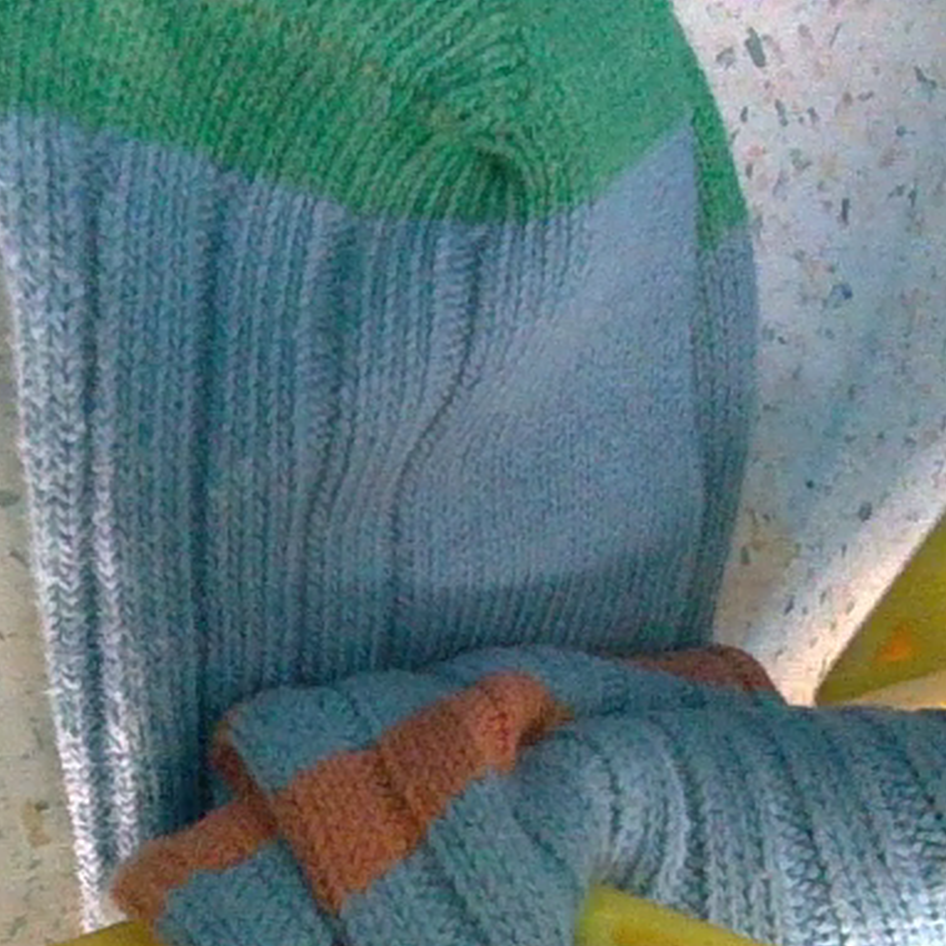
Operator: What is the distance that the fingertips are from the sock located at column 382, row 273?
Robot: Looks like 0.062 m.
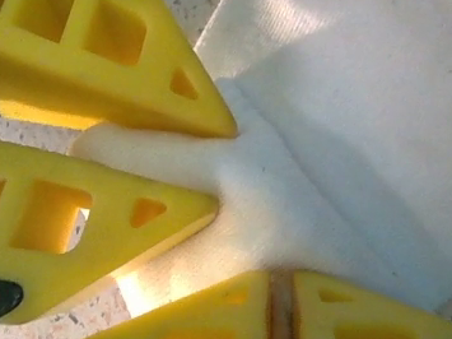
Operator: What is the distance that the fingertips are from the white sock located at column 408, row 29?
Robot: Looks like 0.055 m.
